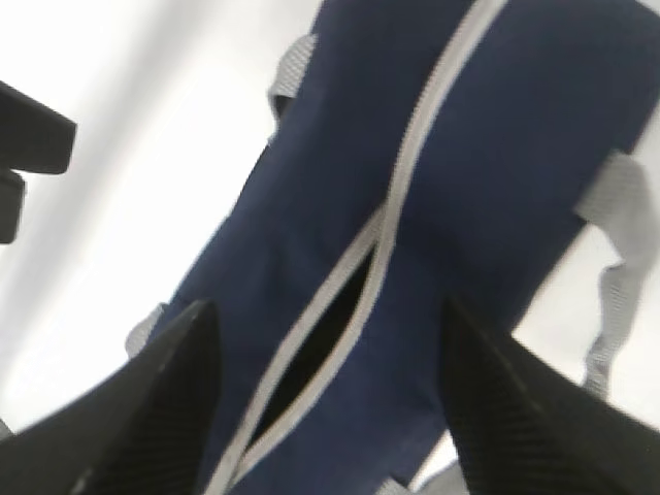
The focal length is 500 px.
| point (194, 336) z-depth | 99 millimetres. |
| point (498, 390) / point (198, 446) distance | 60 millimetres. |
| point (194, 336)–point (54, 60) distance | 574 millimetres. |
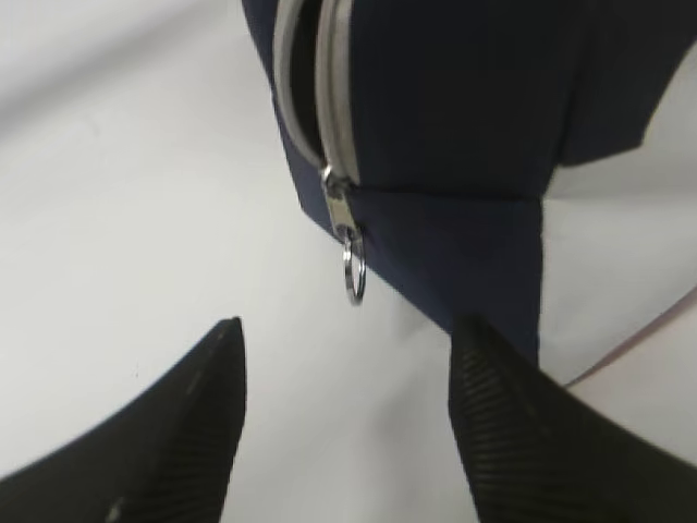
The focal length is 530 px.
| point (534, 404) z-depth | 82 millimetres. |
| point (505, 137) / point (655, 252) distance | 142 millimetres. |
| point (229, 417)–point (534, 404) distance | 57 millimetres. |
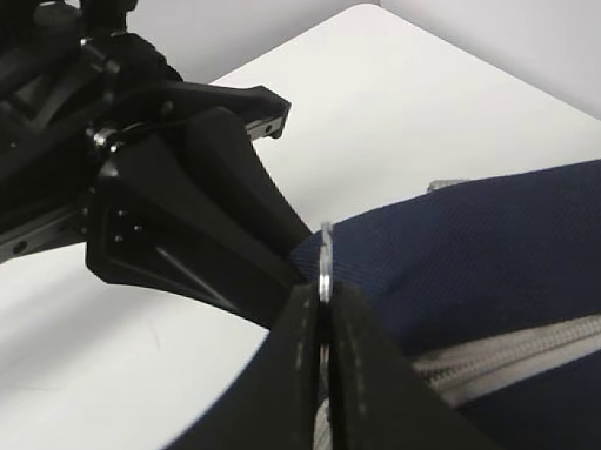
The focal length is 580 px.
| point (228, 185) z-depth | 202 millimetres. |
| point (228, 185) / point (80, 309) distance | 394 millimetres. |
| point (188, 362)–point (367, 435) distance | 417 millimetres. |
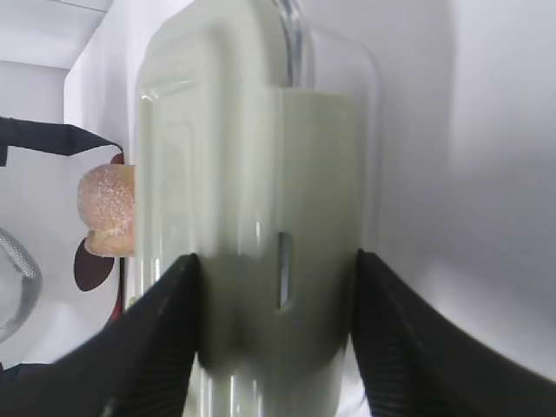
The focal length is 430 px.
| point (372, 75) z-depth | 148 millimetres. |
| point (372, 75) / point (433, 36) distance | 25 millimetres. |
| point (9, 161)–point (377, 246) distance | 355 millimetres. |
